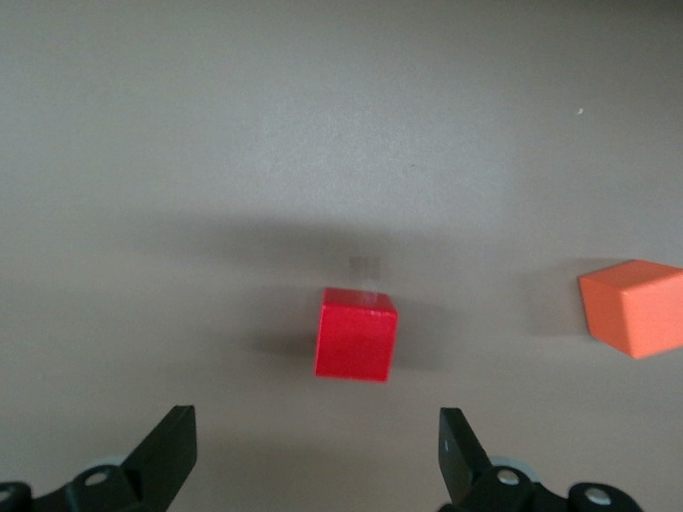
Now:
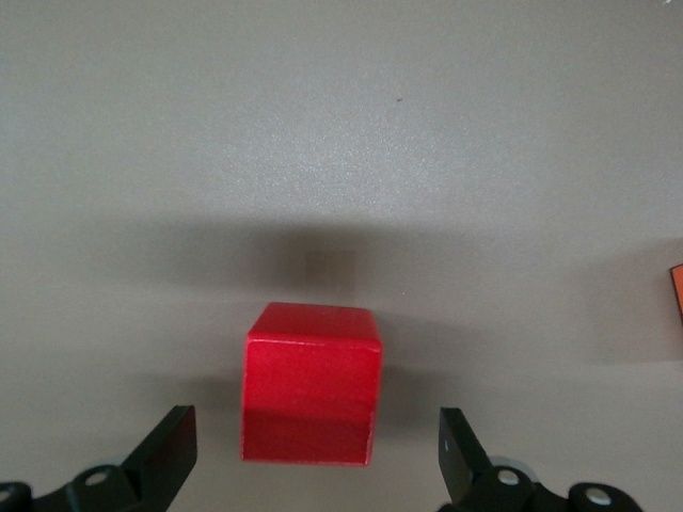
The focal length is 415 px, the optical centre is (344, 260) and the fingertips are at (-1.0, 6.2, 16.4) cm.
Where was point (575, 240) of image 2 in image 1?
[519, 255]
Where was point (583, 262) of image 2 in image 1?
[523, 270]
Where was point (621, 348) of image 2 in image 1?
[545, 326]
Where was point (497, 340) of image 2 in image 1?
[466, 316]
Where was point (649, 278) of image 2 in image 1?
[564, 282]
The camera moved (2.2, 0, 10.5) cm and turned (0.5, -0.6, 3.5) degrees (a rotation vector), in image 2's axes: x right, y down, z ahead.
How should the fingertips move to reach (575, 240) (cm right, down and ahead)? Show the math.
Match in image 1: (519, 255)
Lens distortion: small
Without the rotation = (519, 255) rotated by (-0.5, 0.6, -3.5) degrees = (524, 248)
Disparity in x = 524 - 575 = -51 px
Pixels from centre = 524 - 344 = 180 px
Depth = (focal length × move right - pixels from centre × move ahead) / disparity = (415 × 2.2 - 180 × 10.5) / (-51) = (913 - 1890) / (-51) = -977 / (-51) = 19.2 cm
Right of the camera = (x - centre x) × depth / focal length = (575 - 344) × 19.2 / 415 = 10.7 cm
Down from the camera = (y - centre y) × depth / focal length = (240 - 260) × 19.2 / 415 = -0.9 cm
Offset = (right, down, depth) - fingertips = (10.7, -0.9, 19.2) - (-1.0, 6.2, 16.4) = (11.7, -7.1, 2.8) cm
If I closed now, would that point be between the fingertips? no
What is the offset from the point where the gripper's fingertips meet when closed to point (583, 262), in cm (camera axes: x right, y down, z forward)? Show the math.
Match in image 1: (523, 270)
Lens distortion: small
Without the rotation = (523, 270) rotated by (-0.5, 0.6, -3.5) degrees = (529, 263)
Disparity in x = 529 - 583 = -54 px
Pixels from centre = 529 - 344 = 185 px
Depth = (focal length × move right - pixels from centre × move ahead) / disparity = (415 × 2.2 - 185 × 10.5) / (-54) = (913 - 1942.5) / (-54) = -1029.5 / (-54) = 19.1 cm
Right of the camera = (x - centre x) × depth / focal length = (583 - 344) × 19.1 / 415 = 11.0 cm
Down from the camera = (y - centre y) × depth / focal length = (262 - 260) × 19.1 / 415 = 0.1 cm
Offset = (right, down, depth) - fingertips = (11.0, 0.1, 19.1) - (-1.0, 6.2, 16.4) = (12.0, -6.1, 2.7) cm
If I closed now, would that point be between the fingertips? no
